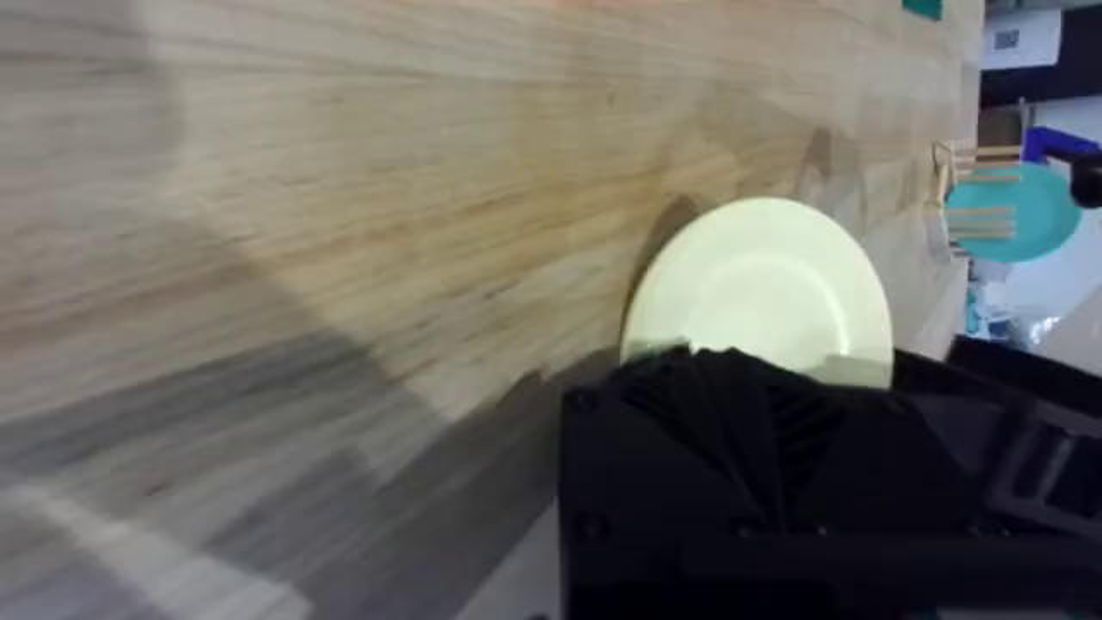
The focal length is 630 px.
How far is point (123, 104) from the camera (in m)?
0.089
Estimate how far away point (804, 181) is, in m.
0.330
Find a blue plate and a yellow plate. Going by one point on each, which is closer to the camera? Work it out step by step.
Blue plate: pixel (1039, 197), depth ~ 63.8 cm
Yellow plate: pixel (760, 285), depth ~ 20.6 cm
Depths: 20.6 < 63.8
Closer: yellow plate
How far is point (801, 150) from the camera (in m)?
0.321
